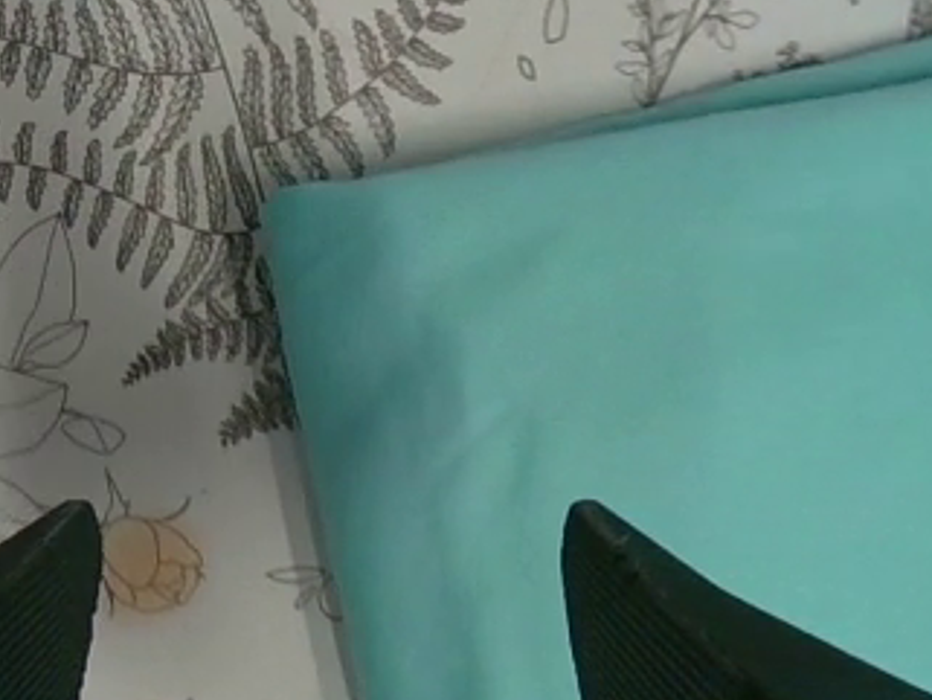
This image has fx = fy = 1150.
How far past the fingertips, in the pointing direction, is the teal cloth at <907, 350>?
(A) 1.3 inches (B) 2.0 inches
(B) 2.0 inches

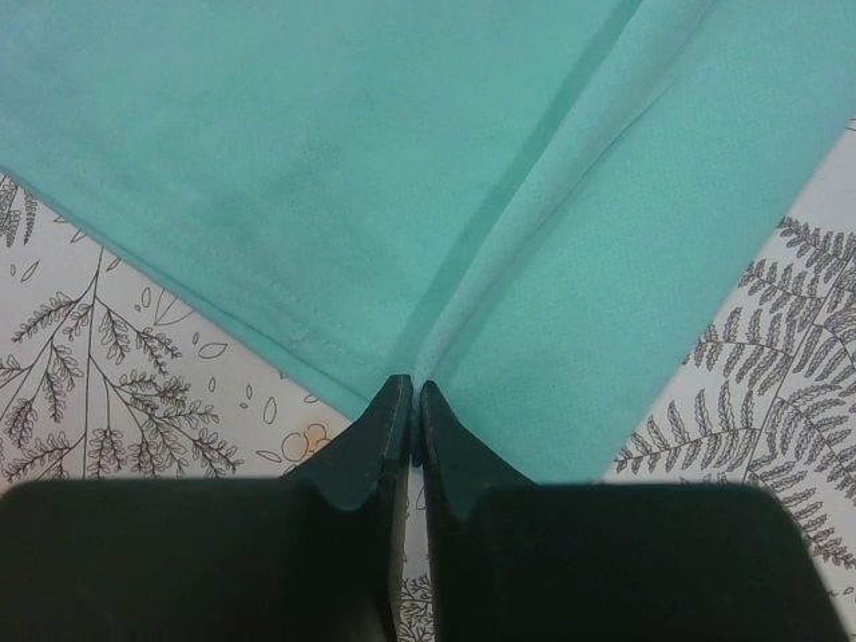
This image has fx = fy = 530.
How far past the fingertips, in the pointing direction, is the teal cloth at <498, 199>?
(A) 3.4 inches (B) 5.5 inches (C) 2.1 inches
(C) 2.1 inches

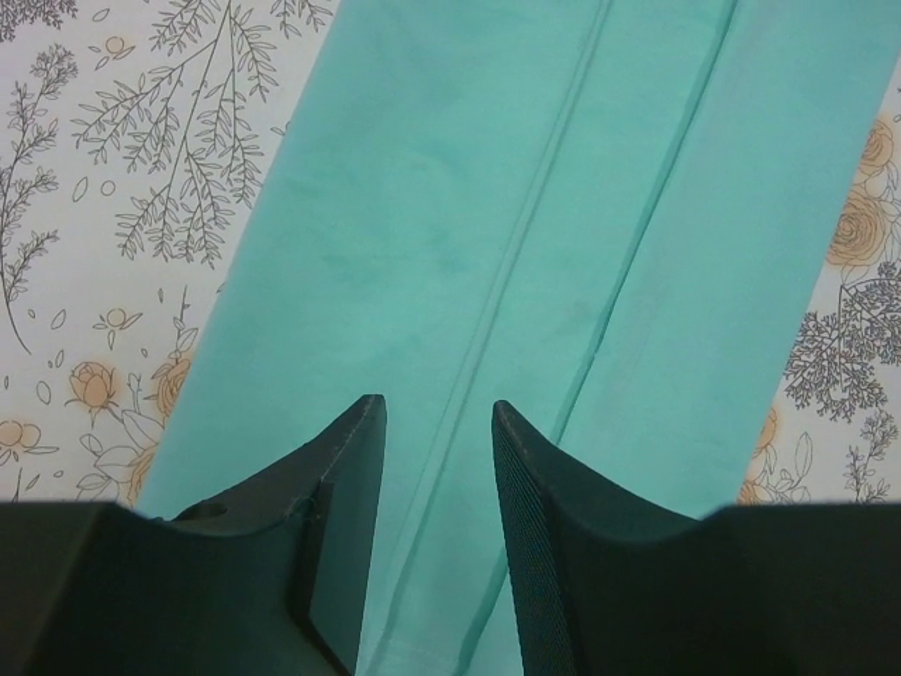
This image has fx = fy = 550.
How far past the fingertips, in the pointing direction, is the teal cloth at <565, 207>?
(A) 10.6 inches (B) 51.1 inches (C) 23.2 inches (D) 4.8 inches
(D) 4.8 inches

